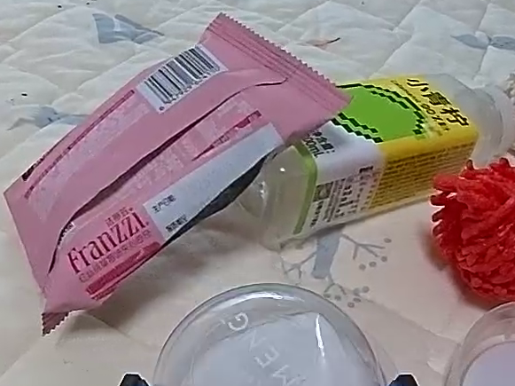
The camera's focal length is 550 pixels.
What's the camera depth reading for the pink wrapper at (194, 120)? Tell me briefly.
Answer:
I'd estimate 7.3 inches.
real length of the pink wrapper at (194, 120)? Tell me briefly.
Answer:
Somewhere around 4.9 inches.
